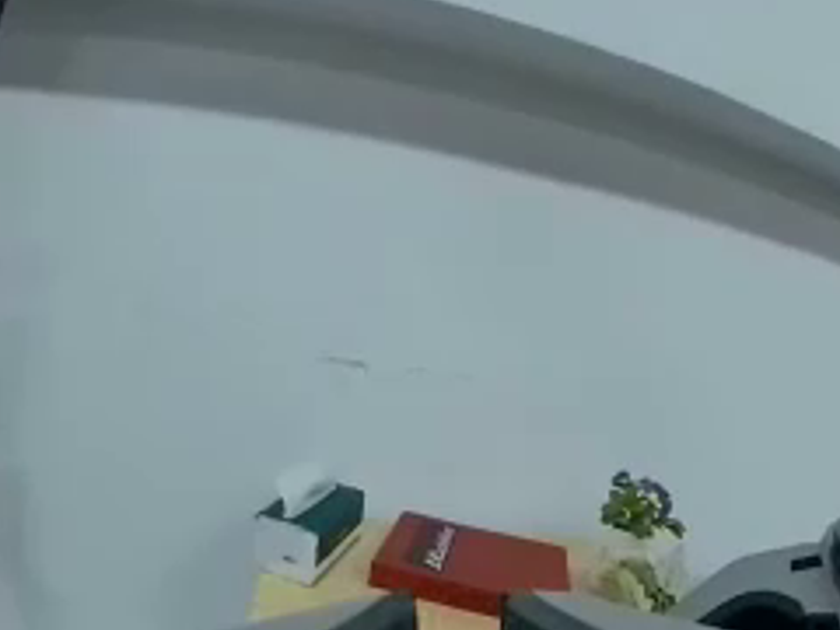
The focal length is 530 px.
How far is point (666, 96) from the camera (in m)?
0.74
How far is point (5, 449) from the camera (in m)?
0.67
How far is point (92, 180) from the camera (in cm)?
66.4
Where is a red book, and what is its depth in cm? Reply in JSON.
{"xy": [453, 565], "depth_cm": 63.3}
